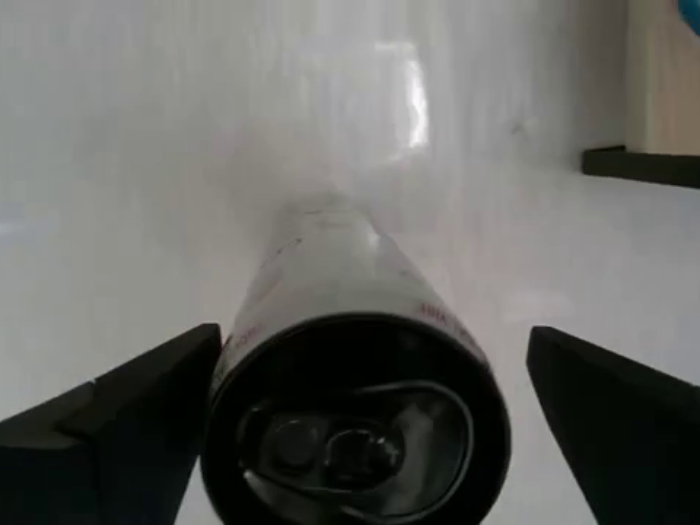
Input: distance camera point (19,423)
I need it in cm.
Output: 6.0 centimetres
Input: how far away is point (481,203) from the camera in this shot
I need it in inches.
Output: 9.0 inches
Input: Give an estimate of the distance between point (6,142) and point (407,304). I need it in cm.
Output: 21.3 centimetres
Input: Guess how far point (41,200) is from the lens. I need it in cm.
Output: 21.2 centimetres
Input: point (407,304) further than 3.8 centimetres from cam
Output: yes
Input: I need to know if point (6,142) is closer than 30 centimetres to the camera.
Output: yes
